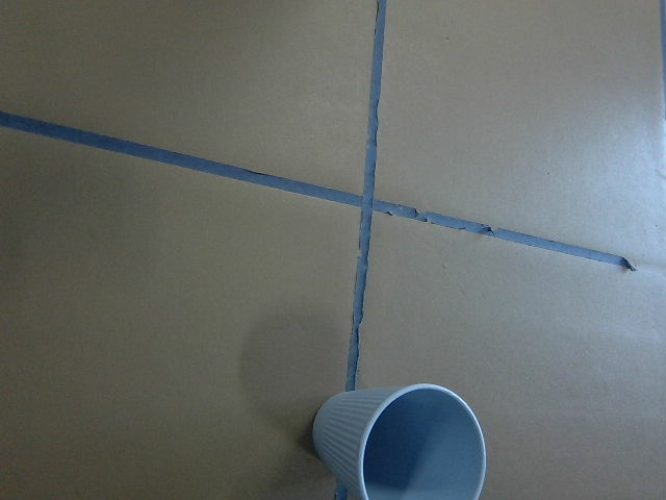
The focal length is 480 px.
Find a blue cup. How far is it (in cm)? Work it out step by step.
Pixel: (419, 447)
Endpoints: (314, 441), (483, 441)
Span in pixels = 483 − 314 = 169 px
Physical span ≈ 11.6 cm
Distance from the camera = focal length × physical span / span in pixels = 480 × 11.6 / 169 = 32.9 cm
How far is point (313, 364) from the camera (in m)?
0.367
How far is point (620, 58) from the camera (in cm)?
57.4
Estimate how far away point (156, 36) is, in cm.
36.3
